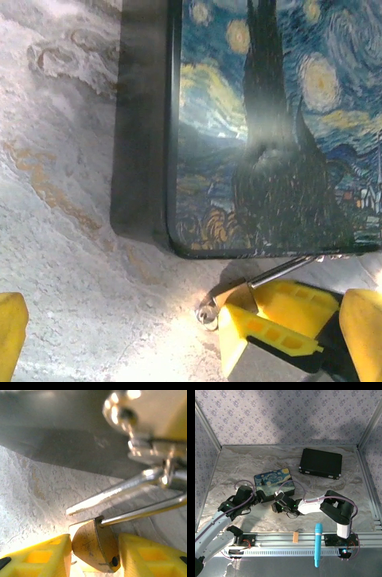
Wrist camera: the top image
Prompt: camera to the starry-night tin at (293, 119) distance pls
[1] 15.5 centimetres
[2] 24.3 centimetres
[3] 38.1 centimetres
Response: 1

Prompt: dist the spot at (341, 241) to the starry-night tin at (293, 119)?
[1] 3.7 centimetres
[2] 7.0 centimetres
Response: 2

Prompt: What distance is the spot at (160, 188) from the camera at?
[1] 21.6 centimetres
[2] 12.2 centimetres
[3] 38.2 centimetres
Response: 2

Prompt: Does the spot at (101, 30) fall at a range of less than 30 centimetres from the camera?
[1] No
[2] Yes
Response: 2

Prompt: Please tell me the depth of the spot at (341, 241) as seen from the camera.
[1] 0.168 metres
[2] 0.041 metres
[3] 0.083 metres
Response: 1

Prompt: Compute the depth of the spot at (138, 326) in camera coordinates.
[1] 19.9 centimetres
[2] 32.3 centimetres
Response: 1

